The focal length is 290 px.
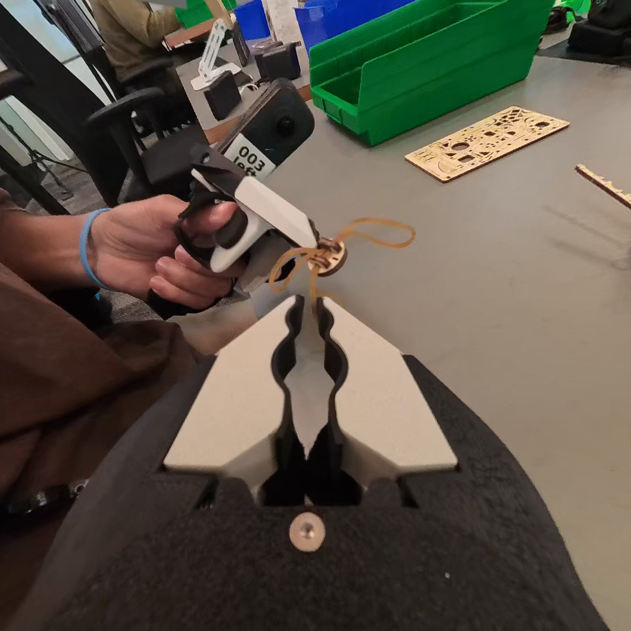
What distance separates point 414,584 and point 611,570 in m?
0.17

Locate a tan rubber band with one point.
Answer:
(379, 233)

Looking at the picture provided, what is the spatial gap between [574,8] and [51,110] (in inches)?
50.97

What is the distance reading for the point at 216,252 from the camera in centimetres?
18.9

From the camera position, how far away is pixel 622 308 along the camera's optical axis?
211mm

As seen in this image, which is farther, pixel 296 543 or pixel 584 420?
pixel 584 420

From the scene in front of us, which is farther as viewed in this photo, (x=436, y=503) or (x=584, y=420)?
(x=584, y=420)

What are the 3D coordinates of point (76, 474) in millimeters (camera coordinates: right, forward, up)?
(-162, 193, -107)

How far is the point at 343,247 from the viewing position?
14.4cm

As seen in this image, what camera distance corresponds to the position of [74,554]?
48mm

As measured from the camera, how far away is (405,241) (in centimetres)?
31.2

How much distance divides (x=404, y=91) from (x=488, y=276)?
317 millimetres

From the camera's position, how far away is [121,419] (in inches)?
9.35

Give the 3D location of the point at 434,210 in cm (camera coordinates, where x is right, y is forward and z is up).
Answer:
(13.1, 33.2, 11.6)

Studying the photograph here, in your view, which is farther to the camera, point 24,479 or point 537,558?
point 24,479

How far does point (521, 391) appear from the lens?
19.2 centimetres

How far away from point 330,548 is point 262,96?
0.943 feet

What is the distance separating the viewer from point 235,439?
6.8 cm

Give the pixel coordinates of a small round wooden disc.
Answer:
(332,257)

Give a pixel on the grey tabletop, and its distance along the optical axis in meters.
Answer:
[493,320], 0.230 meters
